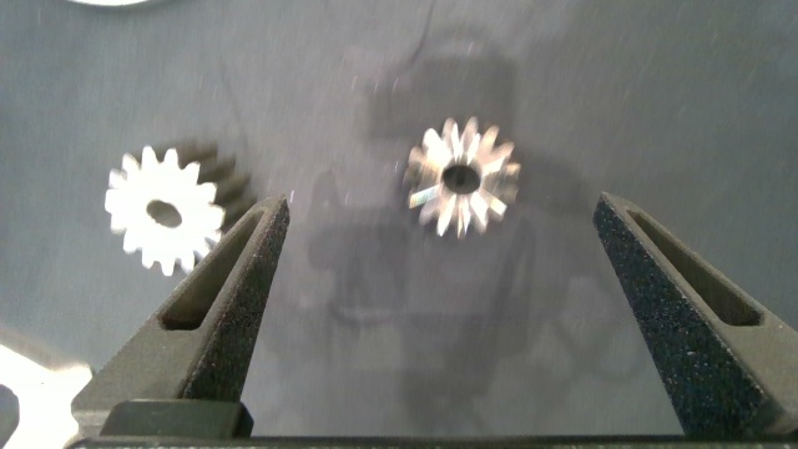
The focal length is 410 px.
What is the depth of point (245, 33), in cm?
16.5
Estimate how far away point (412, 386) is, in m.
0.212
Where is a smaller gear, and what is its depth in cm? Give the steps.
Location: (461, 175)
Opposite edges: (405, 177), (516, 177)
Size in the image = 516 − 405 = 111 px
Physical size ≈ 4.1 cm
Distance from the camera = focal length × physical size ÷ size in the image = 410 × 4.1 ÷ 111 = 15.1 cm
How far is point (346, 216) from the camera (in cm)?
18.5
